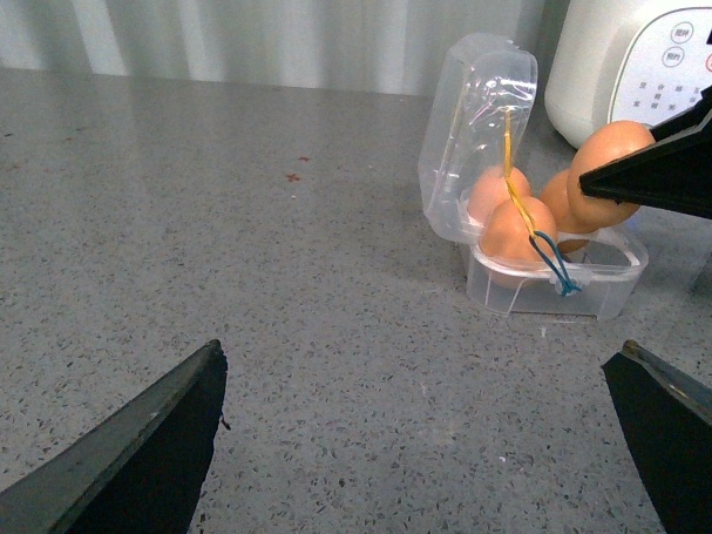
<question>Could you tell me how far to the left or right the egg at (618,140) is from the fingers?</question>
<answer>11.4 cm to the right</answer>
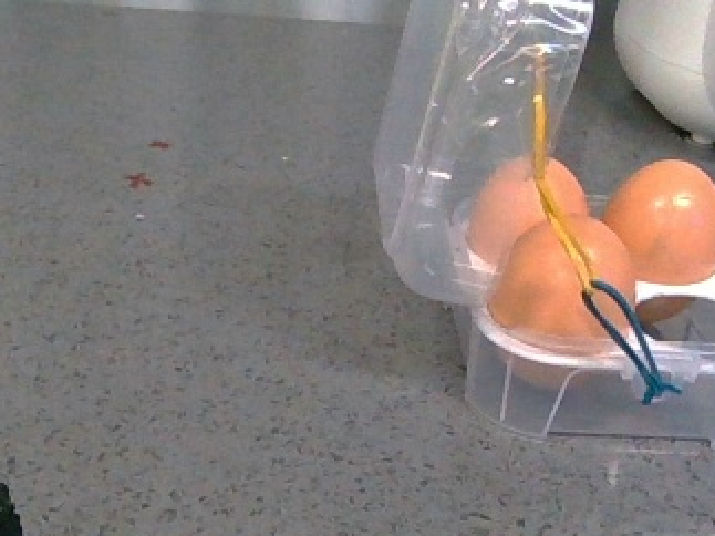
<question>Could you tell me how far to the left or right the egg at (505,213) is from the fingers?</question>
<answer>5.4 cm to the right</answer>
